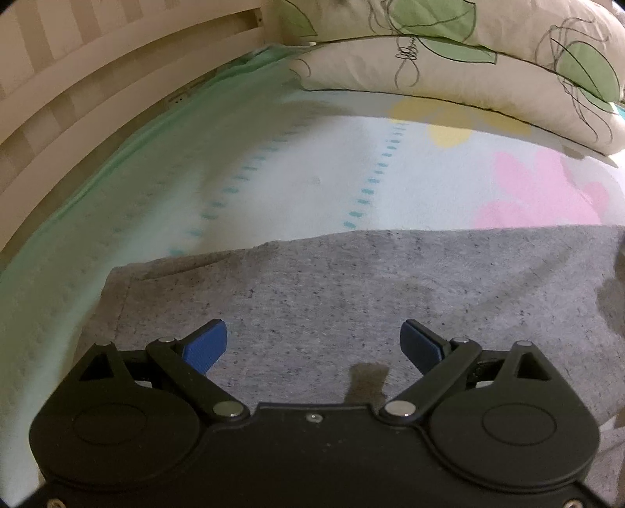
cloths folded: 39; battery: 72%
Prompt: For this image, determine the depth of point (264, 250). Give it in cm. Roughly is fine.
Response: 22 cm.

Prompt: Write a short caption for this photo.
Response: A grey cloth lies spread on a bed in front of a robot gripper.

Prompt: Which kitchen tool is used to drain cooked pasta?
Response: A colander

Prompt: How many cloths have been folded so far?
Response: 39 cloths

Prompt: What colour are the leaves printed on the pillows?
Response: Light green

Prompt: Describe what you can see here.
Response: Your black two-fingered gripper is in front of a grey cloth on a pale bed with a flower pattern, with leaf-print pillows and a slatted rail behind it.

